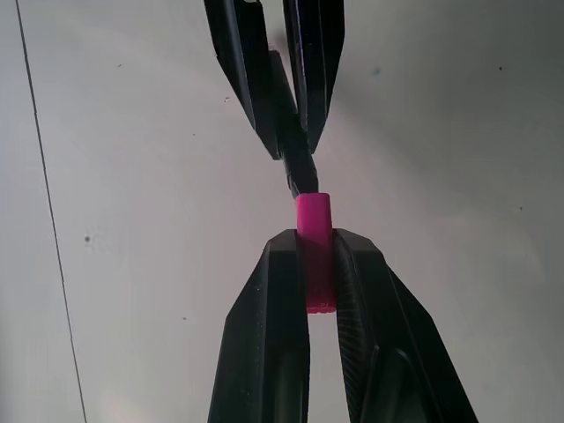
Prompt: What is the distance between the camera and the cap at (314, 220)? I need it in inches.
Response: Estimated at 4 inches.

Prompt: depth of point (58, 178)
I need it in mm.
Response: About 209 millimetres.

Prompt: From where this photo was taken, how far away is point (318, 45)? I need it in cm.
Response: 10 centimetres from the camera.

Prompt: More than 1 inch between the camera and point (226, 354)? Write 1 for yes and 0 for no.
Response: 1

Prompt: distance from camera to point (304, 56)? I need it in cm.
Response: Depth: 10 centimetres.

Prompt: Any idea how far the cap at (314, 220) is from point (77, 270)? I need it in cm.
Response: My estimate is 17 centimetres.

